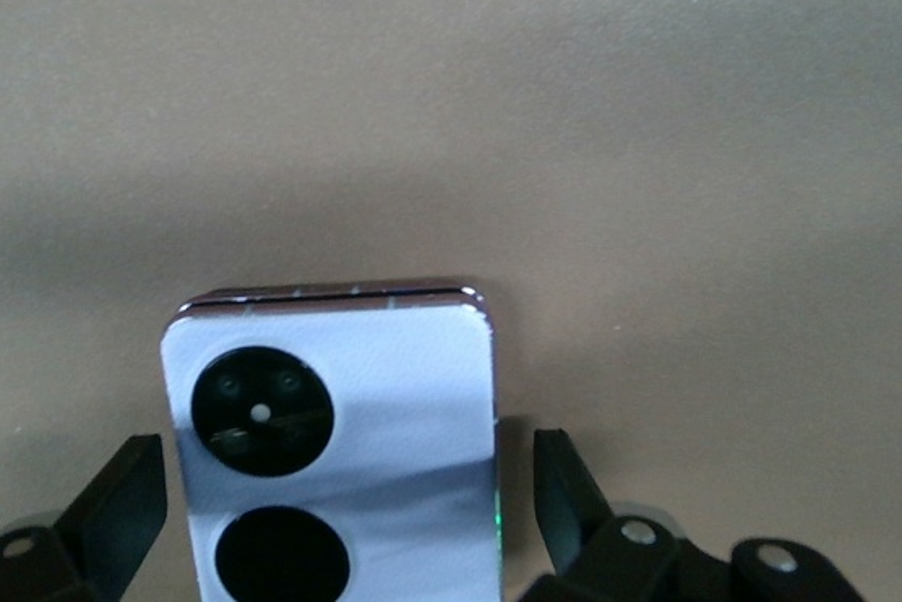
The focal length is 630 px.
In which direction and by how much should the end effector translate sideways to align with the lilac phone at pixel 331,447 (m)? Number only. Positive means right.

-0.002

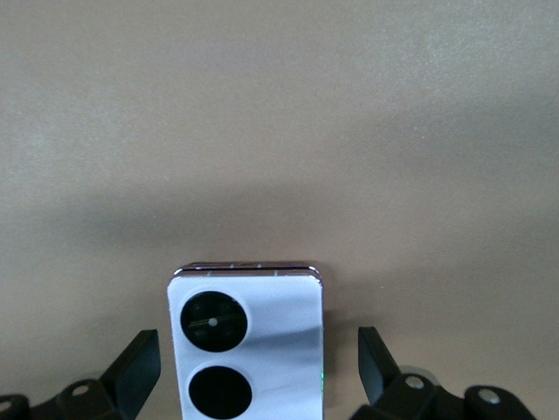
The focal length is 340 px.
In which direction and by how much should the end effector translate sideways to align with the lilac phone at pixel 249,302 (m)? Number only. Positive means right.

-0.004

